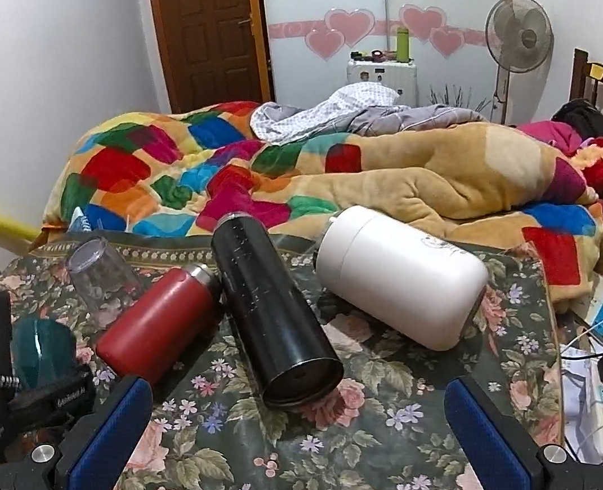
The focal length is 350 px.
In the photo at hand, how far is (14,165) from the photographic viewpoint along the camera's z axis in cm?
117.0

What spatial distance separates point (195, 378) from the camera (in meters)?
0.279

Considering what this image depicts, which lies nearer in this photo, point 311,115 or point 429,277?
point 429,277

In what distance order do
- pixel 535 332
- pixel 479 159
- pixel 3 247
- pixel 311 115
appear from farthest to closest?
pixel 3 247 → pixel 311 115 → pixel 479 159 → pixel 535 332

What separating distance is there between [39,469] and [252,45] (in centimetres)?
286.3

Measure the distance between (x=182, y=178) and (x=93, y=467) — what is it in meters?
0.841

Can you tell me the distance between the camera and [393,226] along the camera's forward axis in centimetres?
28.3

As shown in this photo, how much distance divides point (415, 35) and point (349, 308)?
2.068 metres

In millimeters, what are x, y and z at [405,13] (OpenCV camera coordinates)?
(615, -1402, 1689)

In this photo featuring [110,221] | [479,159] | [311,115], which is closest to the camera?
[479,159]

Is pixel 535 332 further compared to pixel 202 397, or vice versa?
pixel 535 332

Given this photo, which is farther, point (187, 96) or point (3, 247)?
point (187, 96)

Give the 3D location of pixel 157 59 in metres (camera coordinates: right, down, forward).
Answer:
(-1.180, -1.587, 2.447)

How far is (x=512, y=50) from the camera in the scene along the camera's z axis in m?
1.288

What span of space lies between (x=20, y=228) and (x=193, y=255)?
127.3 cm

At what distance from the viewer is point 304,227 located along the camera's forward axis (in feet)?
1.905

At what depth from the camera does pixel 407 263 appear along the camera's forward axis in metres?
0.257

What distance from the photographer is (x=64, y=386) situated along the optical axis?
20.1 centimetres

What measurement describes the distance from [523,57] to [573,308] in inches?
56.98

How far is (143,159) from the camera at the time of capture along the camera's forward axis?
2.591 ft

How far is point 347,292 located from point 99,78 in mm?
2327

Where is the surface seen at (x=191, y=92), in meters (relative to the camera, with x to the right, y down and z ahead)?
(-0.909, -1.299, 2.635)

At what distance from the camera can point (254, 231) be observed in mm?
340
